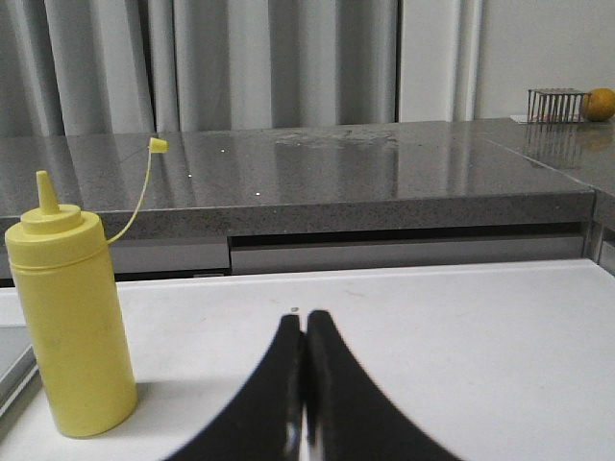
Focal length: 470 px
Find the depth of pixel (x=470, y=83).
[A] 113.5 centimetres
[B] 434.0 centimetres
[C] 222.0 centimetres
[A]

Please tell me the depth of pixel (x=166, y=40) as seen from the camera.
[A] 174.5 centimetres
[B] 109.1 centimetres
[B]

Depth reading at pixel (x=160, y=369)?
[A] 29.8 centimetres
[B] 44.0 centimetres
[B]

Pixel (x=499, y=55) or pixel (x=378, y=311): which one is nearer the camera?
[A] pixel (x=499, y=55)
[B] pixel (x=378, y=311)
[B]

Tell me: pixel (x=581, y=376) or pixel (x=487, y=299), which is nearer the camera?
[A] pixel (x=487, y=299)
[B] pixel (x=581, y=376)
[B]

Give an estimate of the distance between pixel (x=499, y=55) and pixel (x=160, y=369).
[A] 49.6 centimetres
[B] 105.2 centimetres
[B]

